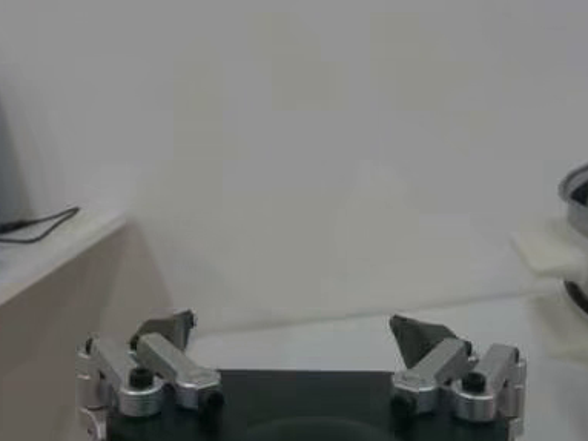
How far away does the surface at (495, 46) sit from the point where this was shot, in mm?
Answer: 629
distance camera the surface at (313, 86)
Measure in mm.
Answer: 664
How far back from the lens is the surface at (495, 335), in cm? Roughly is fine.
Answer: 61
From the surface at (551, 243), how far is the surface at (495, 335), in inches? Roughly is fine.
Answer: 12
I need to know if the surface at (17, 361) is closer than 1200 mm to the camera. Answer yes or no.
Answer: yes
